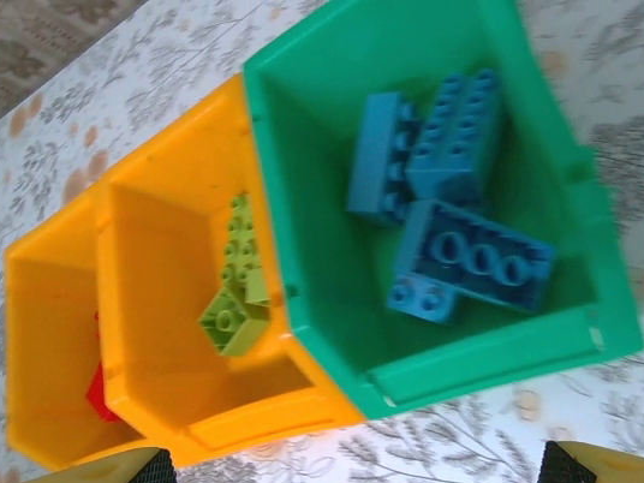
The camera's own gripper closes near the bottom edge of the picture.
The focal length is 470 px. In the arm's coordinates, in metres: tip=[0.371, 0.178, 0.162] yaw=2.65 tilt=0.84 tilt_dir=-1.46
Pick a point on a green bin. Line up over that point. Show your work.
Green bin: at (325, 240)
Spot straight below the gripper: (526, 421)
Offset right in the image ≈ -0.070 m
Offset up in the image ≈ 0.085 m
Image right, in the arm's axes = (cos(yaw), sin(yaw)) = (cos(2.65), sin(2.65)) = (-0.882, 0.472)
Image up, in the arm's axes = (-sin(yaw), cos(yaw)) = (-0.472, -0.882)
Move = offset right · image right + offset up · image up = -0.070 · (-0.882, 0.472) + 0.085 · (-0.472, -0.882) = (0.022, -0.108) m
New position = tip + move = (0.371, 0.178) + (0.022, -0.108) = (0.393, 0.070) m
Length of the move = √(0.022² + (-0.108)²) = 0.110 m
Lined up before the move (within 0.02 m)? 0.110 ≥ 0.02, so no
